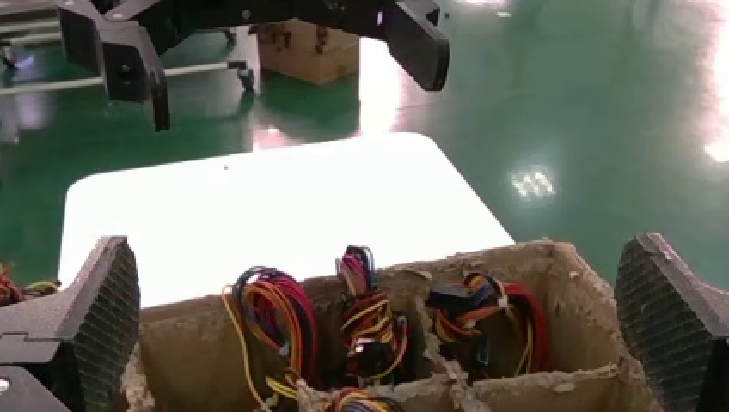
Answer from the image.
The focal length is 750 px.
Between the spot at (528, 380) and the spot at (482, 263), the lens is nearest to the spot at (528, 380).
Judging by eye, the spot at (165, 237) is 38 inches from the camera.
Weighing the spot at (552, 402) against the spot at (526, 275) for camera distance, the nearer is the spot at (552, 402).
The distance from the camera to the spot at (105, 349) is 5 inches.
